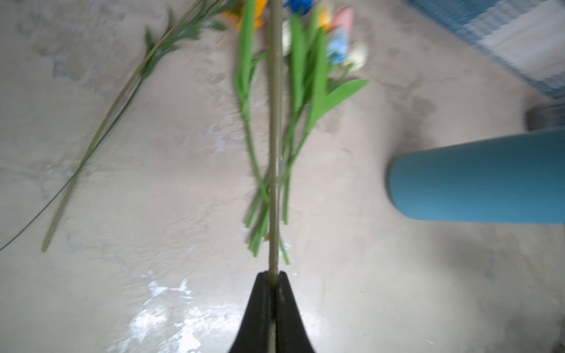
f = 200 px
what depth is the point at (x=348, y=58) at
Use inches. Return JSON. Answer: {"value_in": 11.6}
Next, the distance between the point at (x=504, y=261) and the point at (x=101, y=225). Use inches. Return JSON. Answer: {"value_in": 26.2}
If I'm looking through this camera, how far away is the point at (x=222, y=21)? Use inches. Return JSON. Answer: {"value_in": 10.3}
Find the distance between the point at (x=104, y=193) and the camera. Use inches. Return JSON. Answer: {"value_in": 7.8}
Could you tell me how far apart the point at (x=347, y=158) and the point at (x=348, y=58) really are? Use inches. Return JSON. Answer: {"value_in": 5.5}
